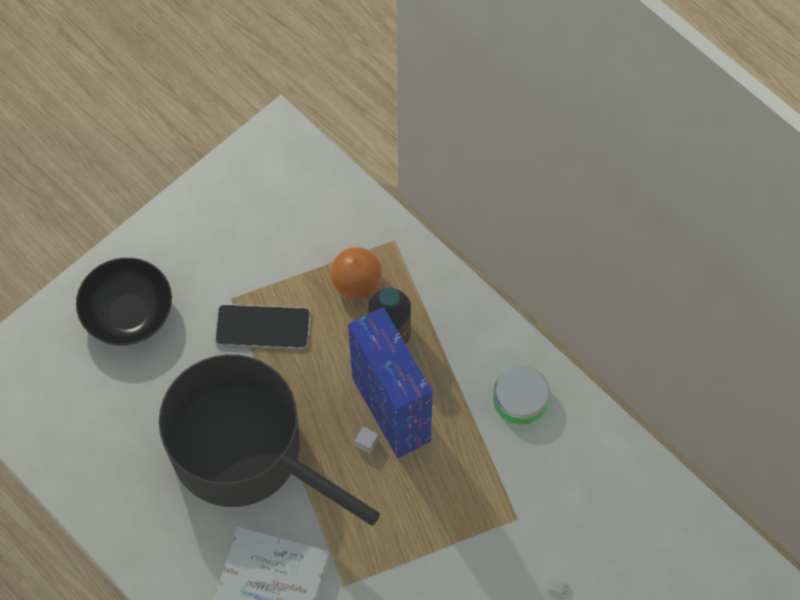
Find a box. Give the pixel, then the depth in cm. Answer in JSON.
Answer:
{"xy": [390, 382], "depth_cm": 251.7}

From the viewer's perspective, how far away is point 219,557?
8.628ft

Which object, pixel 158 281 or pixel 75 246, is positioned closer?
pixel 158 281

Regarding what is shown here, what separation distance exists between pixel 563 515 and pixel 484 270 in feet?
3.383

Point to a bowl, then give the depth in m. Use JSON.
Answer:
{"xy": [124, 301], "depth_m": 2.794}

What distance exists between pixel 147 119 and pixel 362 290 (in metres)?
1.182

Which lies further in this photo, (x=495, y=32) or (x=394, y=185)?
(x=394, y=185)

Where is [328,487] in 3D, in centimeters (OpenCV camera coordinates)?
(-10.1, 26.4, 253.5)

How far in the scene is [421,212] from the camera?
3.665 metres

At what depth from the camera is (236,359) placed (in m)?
2.645

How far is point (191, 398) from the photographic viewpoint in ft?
8.888

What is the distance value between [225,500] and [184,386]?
179 mm

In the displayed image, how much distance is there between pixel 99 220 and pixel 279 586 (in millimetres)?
1309

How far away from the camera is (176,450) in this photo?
269.2 centimetres

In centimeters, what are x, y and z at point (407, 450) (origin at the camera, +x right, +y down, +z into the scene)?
(1.1, 22.4, 267.9)

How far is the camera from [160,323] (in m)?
2.755

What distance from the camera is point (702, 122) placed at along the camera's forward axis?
2535mm

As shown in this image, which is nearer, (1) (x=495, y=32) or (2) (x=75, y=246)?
(1) (x=495, y=32)

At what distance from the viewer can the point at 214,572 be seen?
2.621 meters
